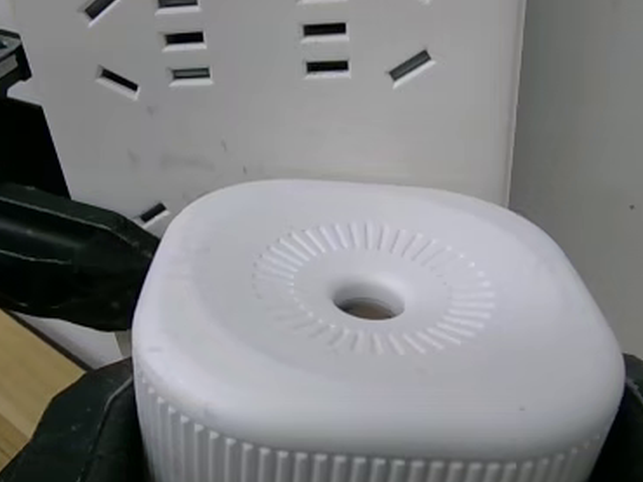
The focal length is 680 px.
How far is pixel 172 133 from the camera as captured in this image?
11.8 cm

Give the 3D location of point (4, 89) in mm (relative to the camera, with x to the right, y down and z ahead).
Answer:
(-77, -37, 166)

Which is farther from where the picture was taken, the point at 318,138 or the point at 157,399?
the point at 318,138

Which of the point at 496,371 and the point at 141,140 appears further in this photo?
the point at 141,140

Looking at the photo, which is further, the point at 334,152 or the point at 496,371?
the point at 334,152

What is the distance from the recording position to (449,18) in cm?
10.3

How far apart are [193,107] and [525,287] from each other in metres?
0.062

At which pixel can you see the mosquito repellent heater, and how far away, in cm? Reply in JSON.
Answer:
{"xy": [372, 387], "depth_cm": 6.7}

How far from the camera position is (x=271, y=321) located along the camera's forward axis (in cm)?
7.6

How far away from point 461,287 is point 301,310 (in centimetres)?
2.2

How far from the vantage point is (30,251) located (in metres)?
0.122

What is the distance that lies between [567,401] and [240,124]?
70mm

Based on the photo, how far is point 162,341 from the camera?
71 millimetres

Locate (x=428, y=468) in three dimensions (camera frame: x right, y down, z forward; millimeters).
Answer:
(10, 22, 65)

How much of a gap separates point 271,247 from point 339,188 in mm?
18

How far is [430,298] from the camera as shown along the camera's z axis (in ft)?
0.284

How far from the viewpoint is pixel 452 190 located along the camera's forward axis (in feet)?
0.379

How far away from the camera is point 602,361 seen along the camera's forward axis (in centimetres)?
7.6
